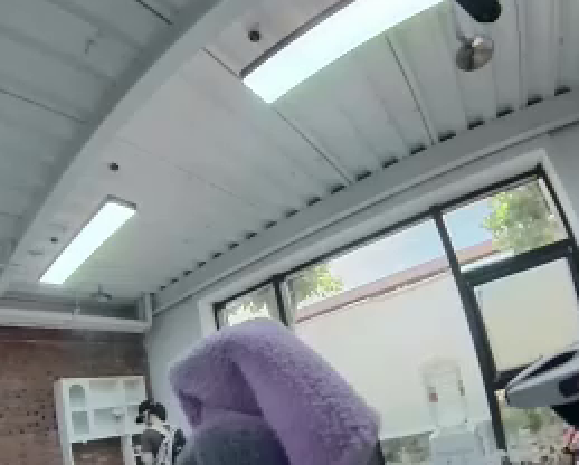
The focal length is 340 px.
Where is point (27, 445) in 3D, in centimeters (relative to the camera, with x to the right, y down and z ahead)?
(-265.7, 192.8, 233.6)

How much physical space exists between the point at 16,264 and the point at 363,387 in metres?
3.206

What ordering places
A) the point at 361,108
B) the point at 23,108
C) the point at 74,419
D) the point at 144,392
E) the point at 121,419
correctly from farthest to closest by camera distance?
1. the point at 144,392
2. the point at 121,419
3. the point at 74,419
4. the point at 361,108
5. the point at 23,108

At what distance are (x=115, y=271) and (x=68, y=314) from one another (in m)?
0.681

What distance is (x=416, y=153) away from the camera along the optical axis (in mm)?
2755

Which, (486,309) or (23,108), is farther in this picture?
(486,309)

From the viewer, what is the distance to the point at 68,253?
2.155 metres

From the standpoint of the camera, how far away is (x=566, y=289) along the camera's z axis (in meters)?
2.194

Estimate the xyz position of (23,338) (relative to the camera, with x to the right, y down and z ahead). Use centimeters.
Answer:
(-286.7, 95.4, 290.2)

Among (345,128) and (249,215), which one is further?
(249,215)

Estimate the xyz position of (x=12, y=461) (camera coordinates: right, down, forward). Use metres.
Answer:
(-2.726, 1.988, 2.127)

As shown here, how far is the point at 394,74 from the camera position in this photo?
2.027m

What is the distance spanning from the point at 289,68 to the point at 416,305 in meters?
2.174

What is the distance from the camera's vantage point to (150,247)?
10.250 ft

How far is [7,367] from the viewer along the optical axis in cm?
261.0

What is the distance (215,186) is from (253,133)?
57.8 cm

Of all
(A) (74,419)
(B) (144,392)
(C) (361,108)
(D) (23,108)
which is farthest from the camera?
(B) (144,392)

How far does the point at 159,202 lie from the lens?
2.591 meters

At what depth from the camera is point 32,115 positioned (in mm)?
1598

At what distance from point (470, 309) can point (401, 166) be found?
129.0cm

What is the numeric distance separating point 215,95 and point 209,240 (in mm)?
1667

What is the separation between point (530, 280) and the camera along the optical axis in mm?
2357

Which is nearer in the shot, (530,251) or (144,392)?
(530,251)
